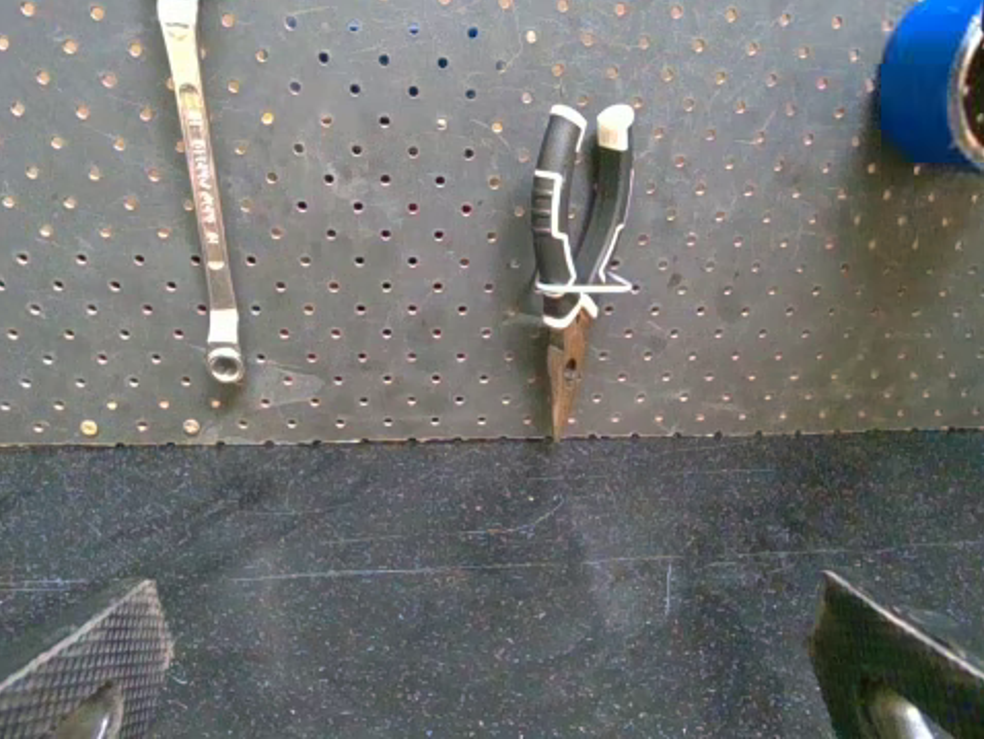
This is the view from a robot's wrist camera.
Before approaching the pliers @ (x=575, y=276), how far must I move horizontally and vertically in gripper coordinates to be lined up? right by 3.3 cm, down by 2.6 cm
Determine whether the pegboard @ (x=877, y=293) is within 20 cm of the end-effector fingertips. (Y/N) N
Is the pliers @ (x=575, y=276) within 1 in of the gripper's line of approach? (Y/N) N
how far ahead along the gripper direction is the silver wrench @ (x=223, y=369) 22.4 cm
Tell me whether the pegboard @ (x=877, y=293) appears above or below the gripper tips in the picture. above
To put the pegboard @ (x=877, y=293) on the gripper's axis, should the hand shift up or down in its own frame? down
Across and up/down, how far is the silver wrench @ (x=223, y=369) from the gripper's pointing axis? left by 14.2 cm, down by 7.7 cm
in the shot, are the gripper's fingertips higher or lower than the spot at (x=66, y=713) higher
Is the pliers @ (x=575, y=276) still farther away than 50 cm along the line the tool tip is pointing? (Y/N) N
